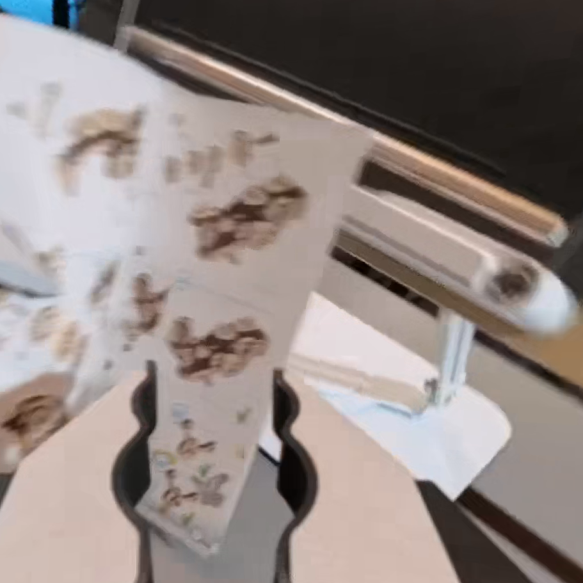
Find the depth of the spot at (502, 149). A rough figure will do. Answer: Around 18 centimetres.
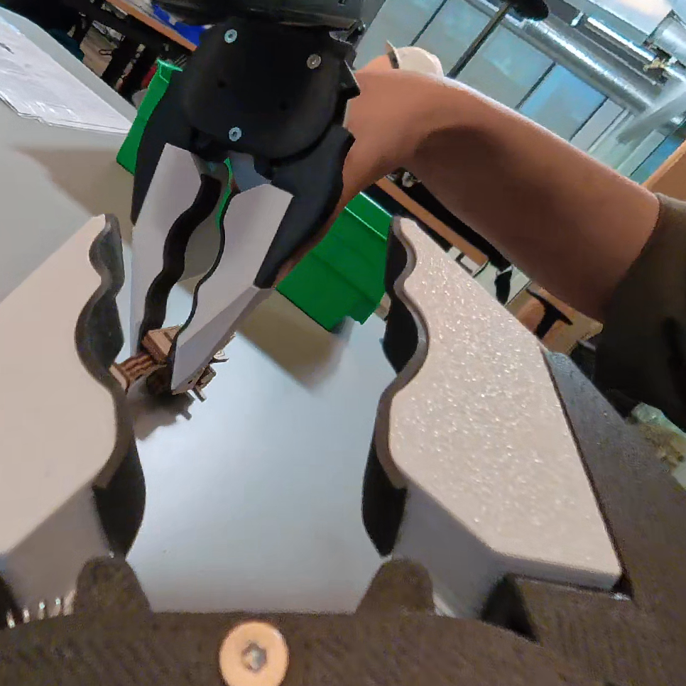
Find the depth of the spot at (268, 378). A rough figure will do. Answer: Around 39 centimetres.
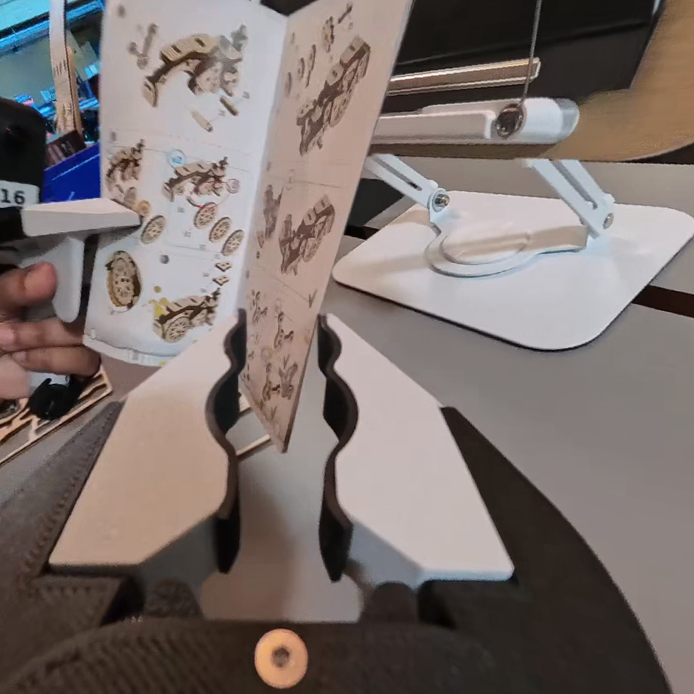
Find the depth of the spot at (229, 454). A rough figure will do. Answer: Around 8 centimetres.
